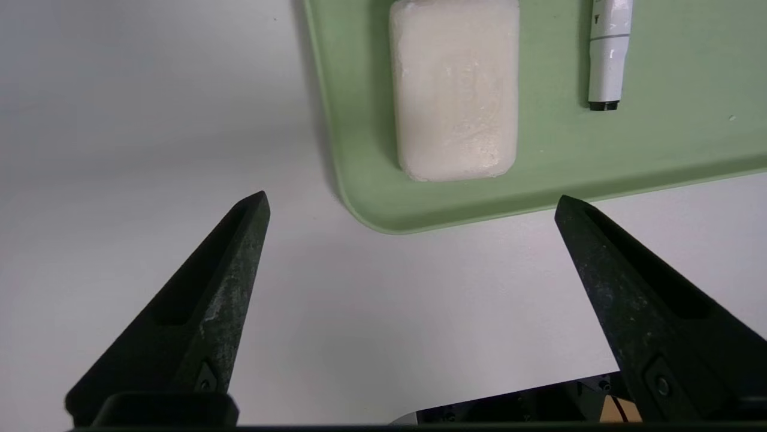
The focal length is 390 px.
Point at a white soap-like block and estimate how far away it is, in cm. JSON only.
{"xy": [453, 35], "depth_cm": 17.7}
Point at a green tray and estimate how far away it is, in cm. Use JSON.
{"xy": [683, 135], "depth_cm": 23.5}
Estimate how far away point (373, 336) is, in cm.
25.3
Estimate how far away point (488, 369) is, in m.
0.272
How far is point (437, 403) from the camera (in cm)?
27.6
